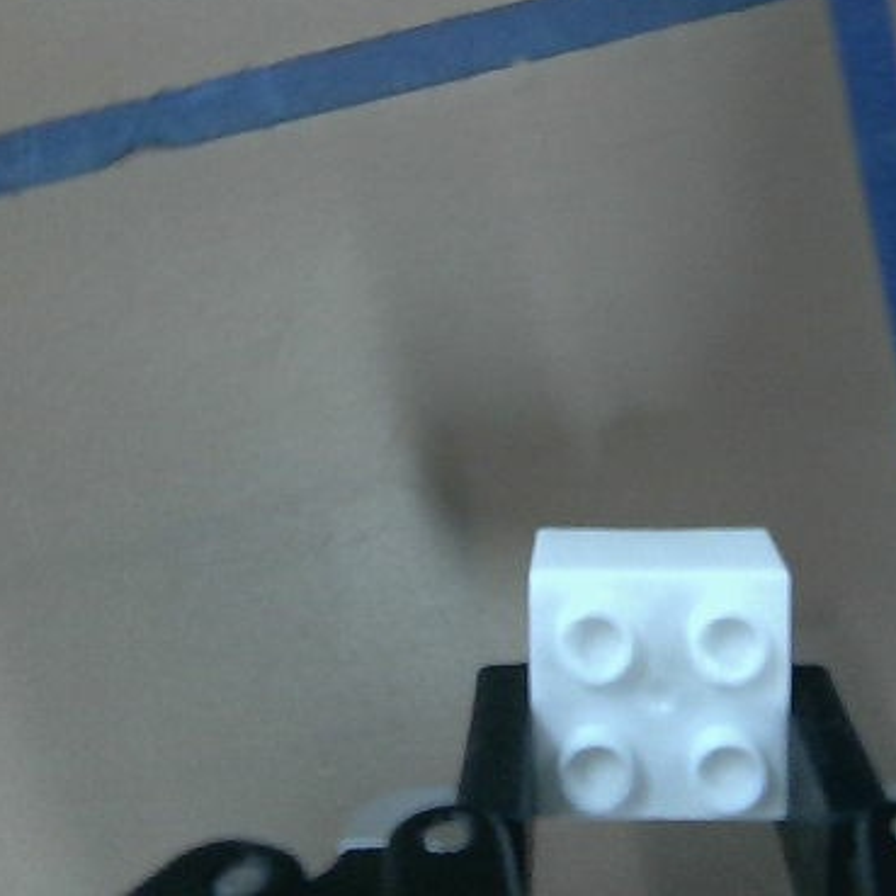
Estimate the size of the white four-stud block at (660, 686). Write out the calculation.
Real size ≈ 3.5 cm
Edges: (660, 530), (660, 817)
Apparent size = 817 − 530 = 287 px
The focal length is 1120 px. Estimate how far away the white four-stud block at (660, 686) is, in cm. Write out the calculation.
Depth = focal length × real size / apparent size = 1120 × 3.5 / 287 = 13.7 cm
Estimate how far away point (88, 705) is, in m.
0.201
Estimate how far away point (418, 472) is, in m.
0.195
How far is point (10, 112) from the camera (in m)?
0.194
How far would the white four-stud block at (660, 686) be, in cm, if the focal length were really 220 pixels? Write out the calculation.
Depth = focal length × real size / apparent size = 220 × 3.5 / 287 = 2.7 cm
